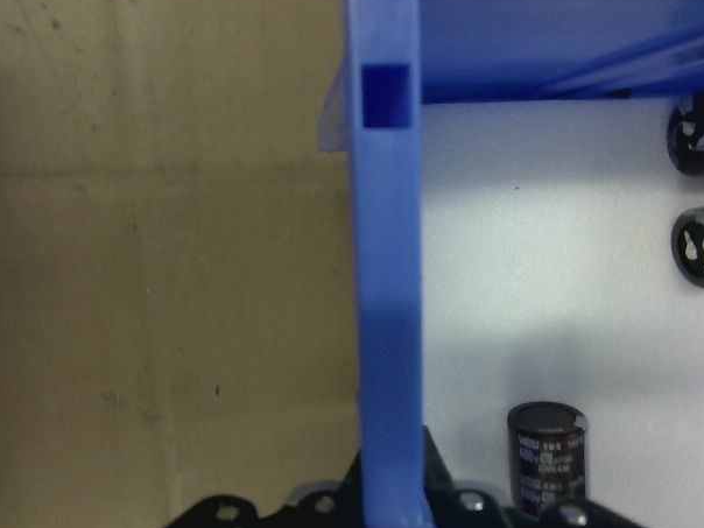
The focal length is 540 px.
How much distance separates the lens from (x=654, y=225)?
322 mm

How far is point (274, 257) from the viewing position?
0.32 meters

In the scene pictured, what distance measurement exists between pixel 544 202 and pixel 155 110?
22.3cm

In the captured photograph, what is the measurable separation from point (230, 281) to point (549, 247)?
0.19m

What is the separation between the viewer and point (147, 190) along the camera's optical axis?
0.30 metres

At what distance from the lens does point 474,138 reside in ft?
0.98

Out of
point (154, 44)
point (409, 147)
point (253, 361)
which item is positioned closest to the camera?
point (409, 147)

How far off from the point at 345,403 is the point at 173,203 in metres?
0.16

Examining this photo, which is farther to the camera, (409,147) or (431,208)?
(431,208)

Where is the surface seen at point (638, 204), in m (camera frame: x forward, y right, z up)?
(0.318, 0.170, 0.035)

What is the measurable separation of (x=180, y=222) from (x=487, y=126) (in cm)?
18.0

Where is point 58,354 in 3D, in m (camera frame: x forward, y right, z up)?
(0.315, -0.170, -0.053)

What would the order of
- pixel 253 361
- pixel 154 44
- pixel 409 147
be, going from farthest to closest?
pixel 253 361, pixel 154 44, pixel 409 147

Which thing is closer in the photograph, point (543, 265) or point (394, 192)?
point (394, 192)

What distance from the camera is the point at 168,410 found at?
332mm

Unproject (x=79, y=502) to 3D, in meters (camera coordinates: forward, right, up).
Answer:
(0.338, -0.170, -0.150)

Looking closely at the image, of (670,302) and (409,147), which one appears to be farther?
(670,302)

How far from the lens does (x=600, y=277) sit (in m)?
0.33

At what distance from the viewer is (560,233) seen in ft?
1.04

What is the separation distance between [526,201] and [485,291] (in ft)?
0.19

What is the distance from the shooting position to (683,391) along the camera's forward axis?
355 millimetres

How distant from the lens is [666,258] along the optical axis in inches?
12.90
